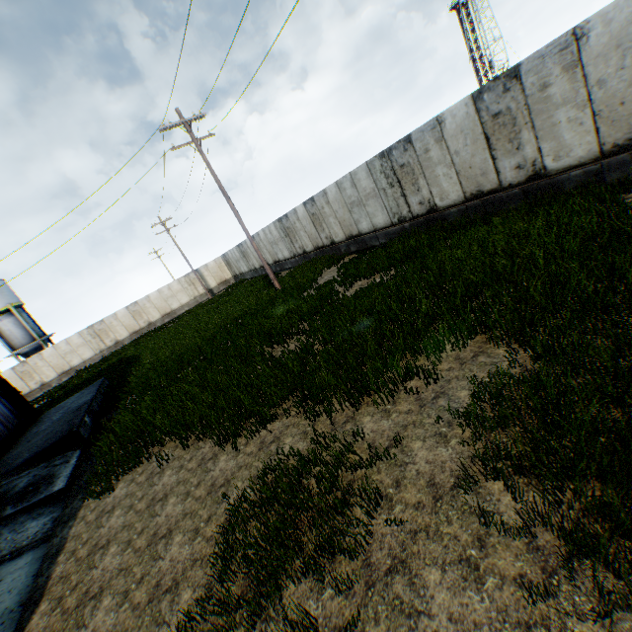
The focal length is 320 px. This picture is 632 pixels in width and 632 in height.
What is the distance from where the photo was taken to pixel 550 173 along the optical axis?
342 inches

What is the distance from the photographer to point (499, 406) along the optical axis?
352 cm

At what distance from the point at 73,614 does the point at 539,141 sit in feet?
43.7

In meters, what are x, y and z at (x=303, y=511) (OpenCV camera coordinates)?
(-0.15, 2.37, 3.85)

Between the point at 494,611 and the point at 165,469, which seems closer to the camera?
the point at 494,611

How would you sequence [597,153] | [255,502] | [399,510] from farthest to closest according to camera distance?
[597,153] > [255,502] > [399,510]

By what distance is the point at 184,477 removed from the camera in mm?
5805

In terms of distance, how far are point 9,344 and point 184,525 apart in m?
44.1

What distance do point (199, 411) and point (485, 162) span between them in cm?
1089

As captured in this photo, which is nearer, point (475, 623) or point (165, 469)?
point (475, 623)

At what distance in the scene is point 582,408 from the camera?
3016mm

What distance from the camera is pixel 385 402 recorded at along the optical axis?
4.92m

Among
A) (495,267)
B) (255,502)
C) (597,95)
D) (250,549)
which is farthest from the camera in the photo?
(597,95)

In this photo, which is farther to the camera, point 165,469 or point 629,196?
point 629,196

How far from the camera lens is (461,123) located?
31.9 ft

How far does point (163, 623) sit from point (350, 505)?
238 cm

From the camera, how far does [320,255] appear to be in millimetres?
20391

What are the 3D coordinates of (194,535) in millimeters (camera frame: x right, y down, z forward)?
(-1687, 3039, 4371)

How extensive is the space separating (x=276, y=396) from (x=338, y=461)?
2.50m

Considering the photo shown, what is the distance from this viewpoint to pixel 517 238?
6996 mm

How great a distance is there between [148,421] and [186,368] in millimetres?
4085

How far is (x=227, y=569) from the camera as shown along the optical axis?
364cm

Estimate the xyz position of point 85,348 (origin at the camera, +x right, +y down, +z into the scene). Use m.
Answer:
(-23.90, 3.33, 32.75)
